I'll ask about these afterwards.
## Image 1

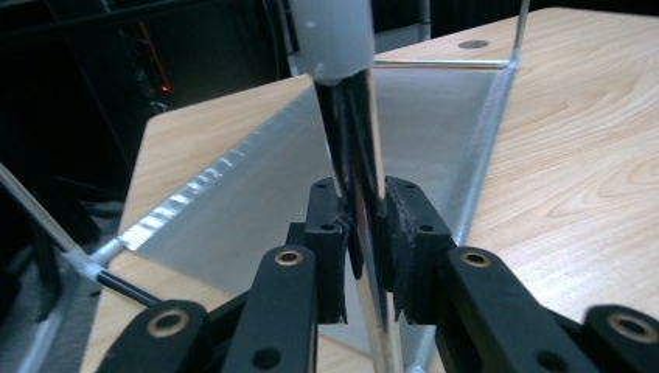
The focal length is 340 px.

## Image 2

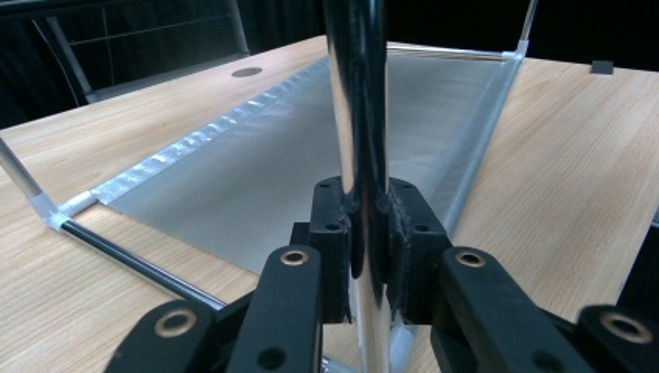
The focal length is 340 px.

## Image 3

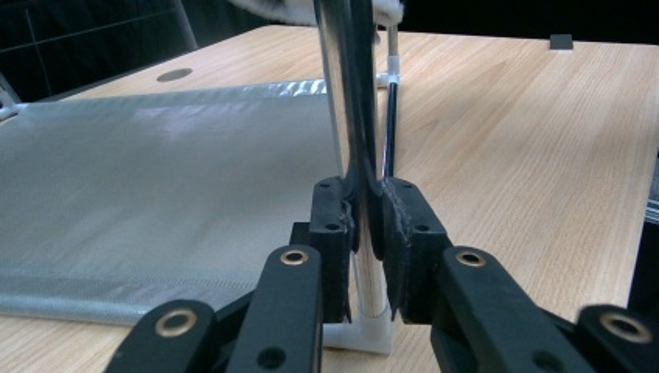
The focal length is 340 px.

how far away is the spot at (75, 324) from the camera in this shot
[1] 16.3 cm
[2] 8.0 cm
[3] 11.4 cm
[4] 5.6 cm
[1]
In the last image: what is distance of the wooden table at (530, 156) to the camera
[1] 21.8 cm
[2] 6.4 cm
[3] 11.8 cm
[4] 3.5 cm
[1]
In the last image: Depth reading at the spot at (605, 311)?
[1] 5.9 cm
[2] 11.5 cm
[1]
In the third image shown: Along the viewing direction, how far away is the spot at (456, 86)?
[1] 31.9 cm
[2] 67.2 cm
[1]
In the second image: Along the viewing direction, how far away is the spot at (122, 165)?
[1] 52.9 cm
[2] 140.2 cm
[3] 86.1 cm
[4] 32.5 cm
[4]
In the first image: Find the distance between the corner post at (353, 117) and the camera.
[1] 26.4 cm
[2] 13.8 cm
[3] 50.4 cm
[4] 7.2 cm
[4]
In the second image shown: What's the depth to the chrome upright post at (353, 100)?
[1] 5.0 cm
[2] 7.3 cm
[2]
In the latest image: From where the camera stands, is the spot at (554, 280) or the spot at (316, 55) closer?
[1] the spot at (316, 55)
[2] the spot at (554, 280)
[2]
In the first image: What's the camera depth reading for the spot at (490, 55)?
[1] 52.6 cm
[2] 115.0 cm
[1]
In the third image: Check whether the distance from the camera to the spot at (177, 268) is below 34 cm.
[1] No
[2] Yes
[2]
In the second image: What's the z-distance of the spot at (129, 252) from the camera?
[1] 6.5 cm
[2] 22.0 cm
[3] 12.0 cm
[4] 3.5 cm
[2]
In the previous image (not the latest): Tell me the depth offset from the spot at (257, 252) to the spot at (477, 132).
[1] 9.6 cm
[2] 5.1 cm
[1]
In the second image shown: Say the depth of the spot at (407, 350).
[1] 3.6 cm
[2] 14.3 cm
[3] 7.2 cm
[2]
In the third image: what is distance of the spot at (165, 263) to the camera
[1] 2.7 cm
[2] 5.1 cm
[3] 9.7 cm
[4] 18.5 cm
[4]
